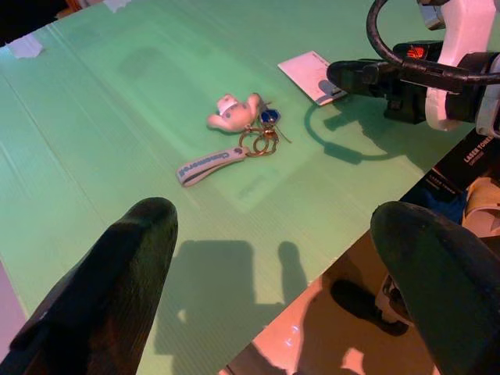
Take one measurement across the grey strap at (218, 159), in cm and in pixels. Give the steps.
Actual size ~ 6.8 cm
Endpoints: (178, 180), (244, 147)
Apparent size = sqrt((244 - 178)**2 + (180 - 147)**2) = 74 px
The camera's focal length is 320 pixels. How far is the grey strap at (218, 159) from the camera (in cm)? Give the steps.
Distance = focal length * actual size / apparent size = 320 * 6.8 / 74 = 29.4 cm
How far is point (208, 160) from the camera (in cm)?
28.2
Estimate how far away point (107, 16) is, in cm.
42.2
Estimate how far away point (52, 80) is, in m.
0.362
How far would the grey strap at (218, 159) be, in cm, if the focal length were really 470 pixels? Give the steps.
Distance = focal length * actual size / apparent size = 470 * 6.8 / 74 = 43.2 cm
